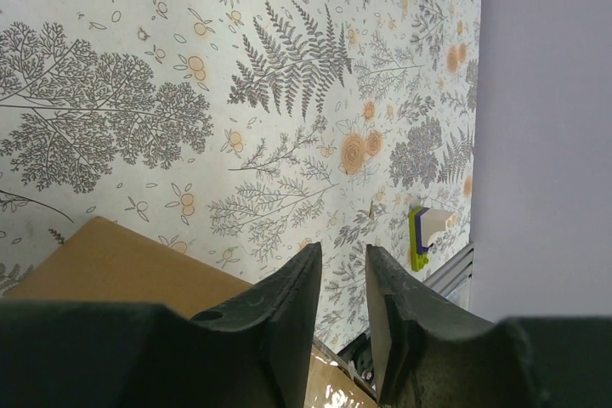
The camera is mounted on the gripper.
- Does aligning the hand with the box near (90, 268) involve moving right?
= No.
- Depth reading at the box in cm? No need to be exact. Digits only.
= 19
